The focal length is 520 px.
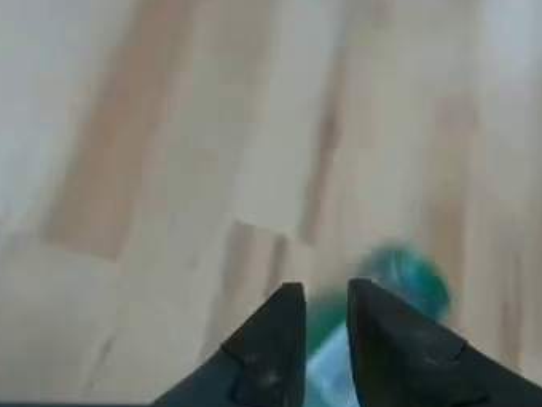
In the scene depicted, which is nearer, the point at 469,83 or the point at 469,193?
the point at 469,193

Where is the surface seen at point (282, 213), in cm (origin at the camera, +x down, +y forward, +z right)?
(0.5, 24.7, 0.6)

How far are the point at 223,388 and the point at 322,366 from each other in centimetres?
13.9

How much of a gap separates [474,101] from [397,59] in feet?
0.192

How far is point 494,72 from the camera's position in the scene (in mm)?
335

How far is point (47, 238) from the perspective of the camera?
0.203 m

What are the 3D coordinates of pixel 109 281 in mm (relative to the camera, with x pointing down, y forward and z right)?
(31, 207, -65)

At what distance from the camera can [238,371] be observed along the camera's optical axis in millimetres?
65

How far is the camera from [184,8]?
0.256 metres

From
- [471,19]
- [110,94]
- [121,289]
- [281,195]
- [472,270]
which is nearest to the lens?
[121,289]

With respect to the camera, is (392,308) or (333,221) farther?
(333,221)

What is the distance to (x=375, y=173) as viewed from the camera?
0.902 feet

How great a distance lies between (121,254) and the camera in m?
0.212

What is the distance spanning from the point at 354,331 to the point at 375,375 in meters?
0.012

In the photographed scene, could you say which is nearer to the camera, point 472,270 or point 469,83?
point 472,270

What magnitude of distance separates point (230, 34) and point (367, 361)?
0.212 metres

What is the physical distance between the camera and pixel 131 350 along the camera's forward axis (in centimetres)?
20.4

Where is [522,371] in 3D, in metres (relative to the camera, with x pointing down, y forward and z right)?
(0.092, 0.279, 0.137)

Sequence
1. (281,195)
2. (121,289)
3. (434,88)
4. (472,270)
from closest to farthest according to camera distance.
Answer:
(121,289) → (281,195) → (472,270) → (434,88)

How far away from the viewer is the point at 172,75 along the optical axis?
243 mm

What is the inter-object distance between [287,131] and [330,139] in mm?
25

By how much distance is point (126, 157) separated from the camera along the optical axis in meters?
0.224

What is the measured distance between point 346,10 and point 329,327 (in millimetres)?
180
